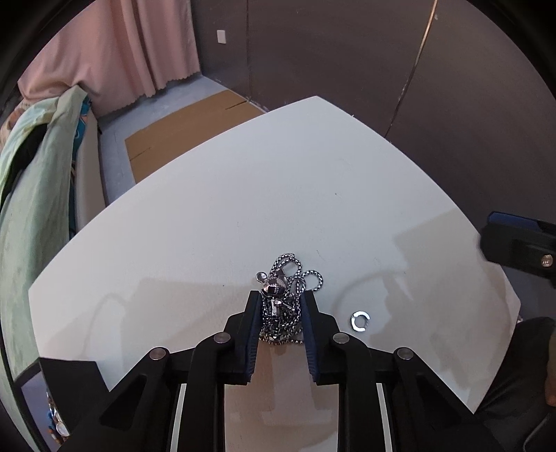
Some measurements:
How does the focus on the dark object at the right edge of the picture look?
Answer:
Slightly blurry
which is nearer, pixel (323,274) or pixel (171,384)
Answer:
pixel (171,384)
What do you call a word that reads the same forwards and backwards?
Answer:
A word that reads the same in both directions is called a palindrome.
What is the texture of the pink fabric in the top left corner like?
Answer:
It hangs in soft vertical folds.
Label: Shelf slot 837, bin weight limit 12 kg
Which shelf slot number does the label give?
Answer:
Slot 837
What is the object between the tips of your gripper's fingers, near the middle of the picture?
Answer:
A bunched-up silver chain
